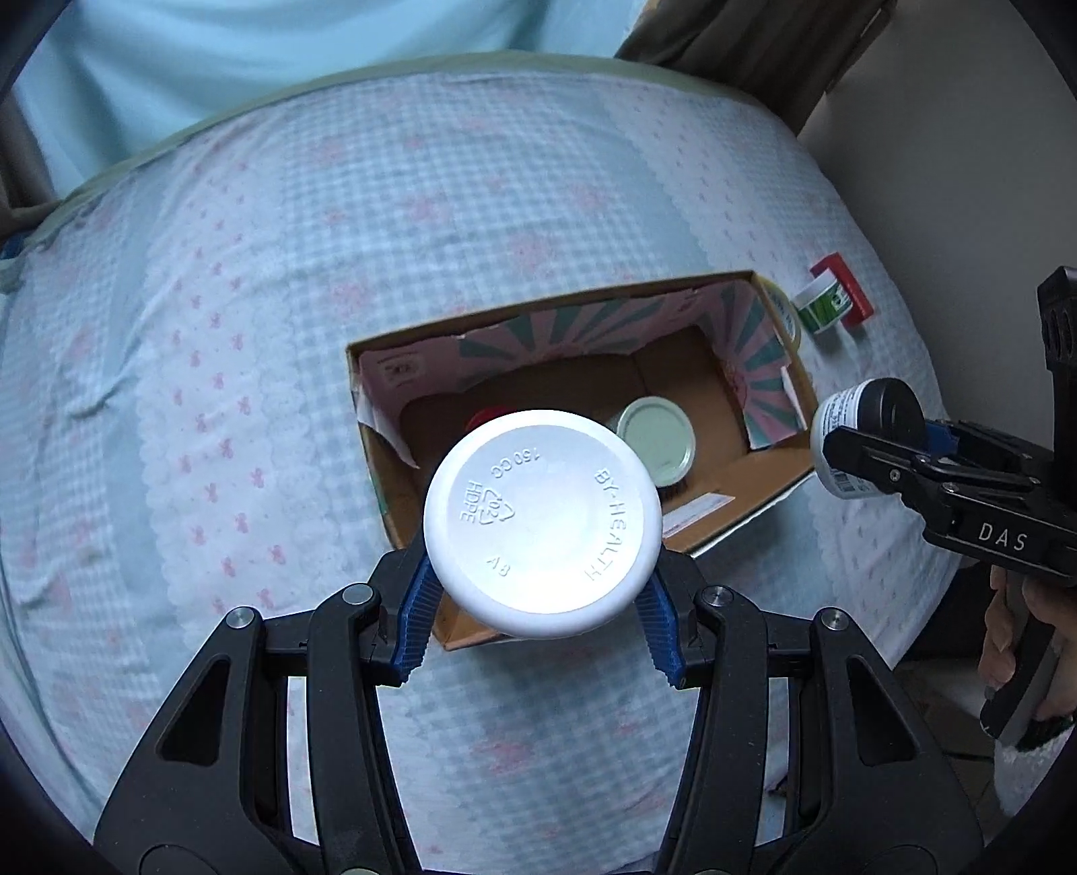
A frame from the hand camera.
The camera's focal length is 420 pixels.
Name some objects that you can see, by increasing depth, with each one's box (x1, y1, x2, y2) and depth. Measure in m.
- light green jar: [606, 396, 697, 489], 0.307 m
- cardboard box: [347, 273, 817, 650], 0.367 m
- tape roll: [759, 276, 802, 351], 0.390 m
- red object: [811, 252, 874, 328], 0.425 m

